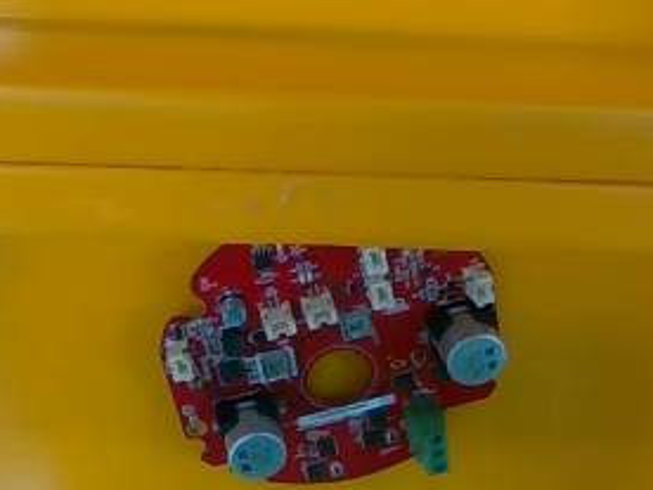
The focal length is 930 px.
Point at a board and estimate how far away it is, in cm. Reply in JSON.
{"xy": [337, 363], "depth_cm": 26.0}
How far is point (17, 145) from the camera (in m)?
0.179
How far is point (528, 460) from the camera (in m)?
0.278
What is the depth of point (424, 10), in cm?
23.7
